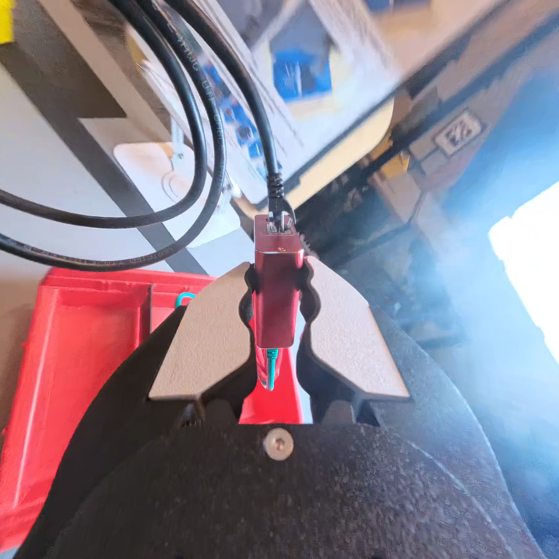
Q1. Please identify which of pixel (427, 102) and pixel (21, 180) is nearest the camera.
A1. pixel (21, 180)

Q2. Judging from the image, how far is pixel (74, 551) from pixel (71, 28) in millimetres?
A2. 772

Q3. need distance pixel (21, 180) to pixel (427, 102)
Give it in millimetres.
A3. 1437

